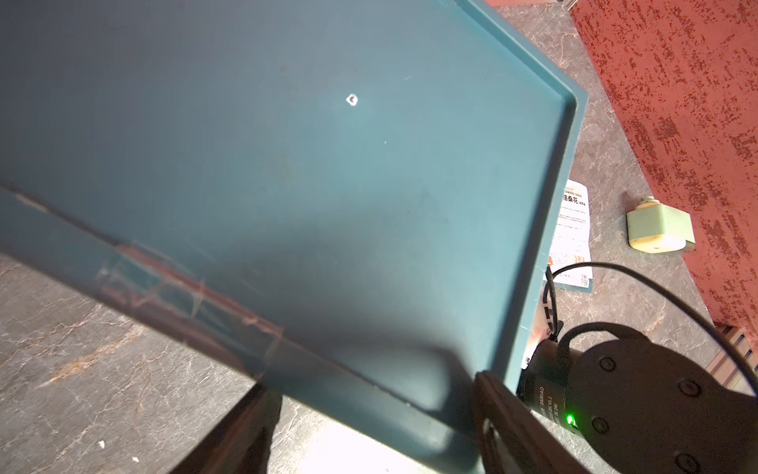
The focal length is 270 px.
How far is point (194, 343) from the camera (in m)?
0.074
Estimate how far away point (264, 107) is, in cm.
9.8
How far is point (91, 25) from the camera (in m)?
0.084
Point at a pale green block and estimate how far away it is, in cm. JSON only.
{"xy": [661, 227], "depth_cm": 43.5}
